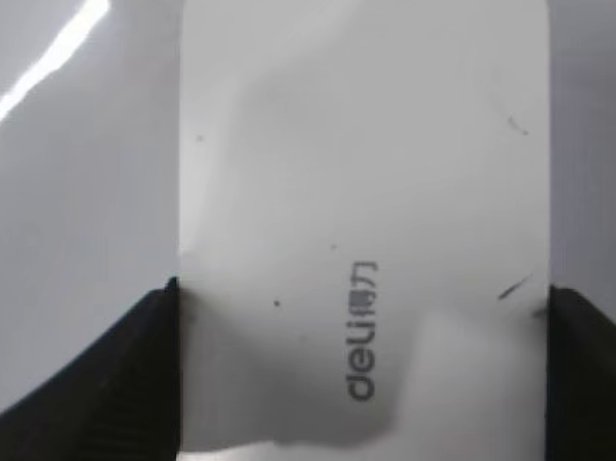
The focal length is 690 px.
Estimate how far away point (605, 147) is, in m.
0.209
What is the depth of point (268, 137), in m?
0.113
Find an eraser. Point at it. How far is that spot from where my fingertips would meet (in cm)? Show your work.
Where the fingertips would meet: pixel (360, 333), depth ≈ 12.1 cm
Eraser: pixel (360, 131), depth ≈ 11.2 cm
Ahead = object depth - fingertip depth = 11.2 - 12.1 = -0.9 cm
Right of the fingertips ≈ 0.0 cm
Down from the fingertips ≈ -3.5 cm
Straight-line distance = √(ahead² + right² + down²) = √((-0.9)² + 0.0² + (-3.5)²) = 3.6 cm
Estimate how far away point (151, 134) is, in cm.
23.2
